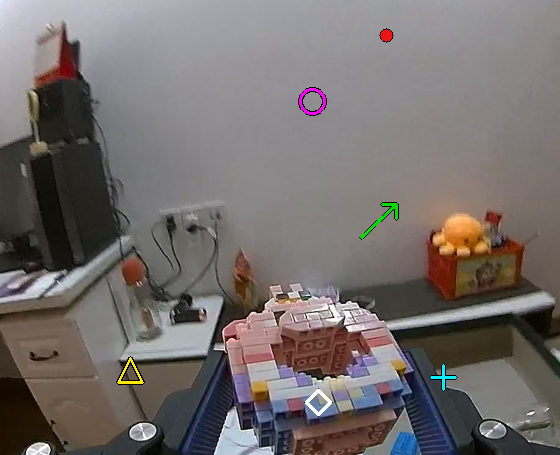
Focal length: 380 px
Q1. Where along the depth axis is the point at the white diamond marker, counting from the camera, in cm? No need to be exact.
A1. 9cm

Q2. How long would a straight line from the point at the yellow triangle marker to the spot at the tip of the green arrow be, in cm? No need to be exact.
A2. 108cm

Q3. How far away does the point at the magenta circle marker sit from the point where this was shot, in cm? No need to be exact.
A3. 125cm

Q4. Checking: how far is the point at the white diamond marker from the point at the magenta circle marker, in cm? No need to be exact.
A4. 127cm

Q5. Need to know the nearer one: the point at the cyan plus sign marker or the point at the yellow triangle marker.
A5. the point at the cyan plus sign marker

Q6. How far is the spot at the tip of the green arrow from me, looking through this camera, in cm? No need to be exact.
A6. 134cm

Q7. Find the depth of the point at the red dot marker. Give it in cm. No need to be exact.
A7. 119cm

